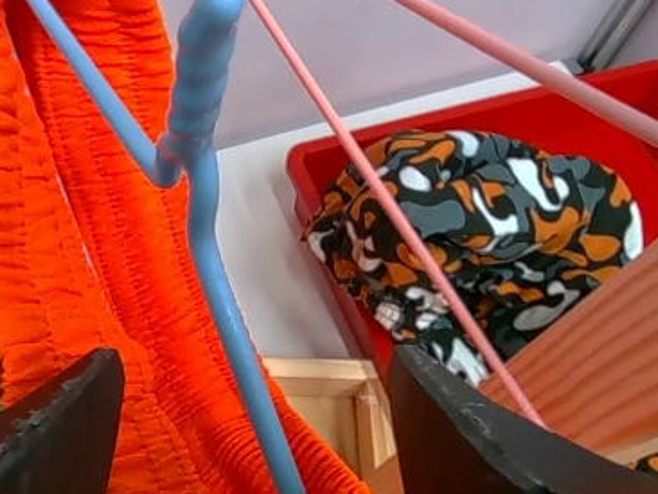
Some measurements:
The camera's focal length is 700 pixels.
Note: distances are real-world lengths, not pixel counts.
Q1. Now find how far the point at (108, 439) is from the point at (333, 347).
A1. Estimated: 476 millimeters.

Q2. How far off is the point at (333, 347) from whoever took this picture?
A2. Its depth is about 602 millimeters.

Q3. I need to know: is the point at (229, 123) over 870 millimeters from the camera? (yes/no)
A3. No.

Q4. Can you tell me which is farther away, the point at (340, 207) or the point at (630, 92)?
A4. My answer is the point at (630, 92).

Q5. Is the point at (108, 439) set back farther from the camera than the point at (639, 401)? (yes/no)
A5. No.

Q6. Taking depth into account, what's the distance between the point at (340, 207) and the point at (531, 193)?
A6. Looks like 135 millimeters.

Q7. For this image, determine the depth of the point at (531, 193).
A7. 510 millimeters or so.

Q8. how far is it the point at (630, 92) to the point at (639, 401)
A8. They're about 658 millimeters apart.

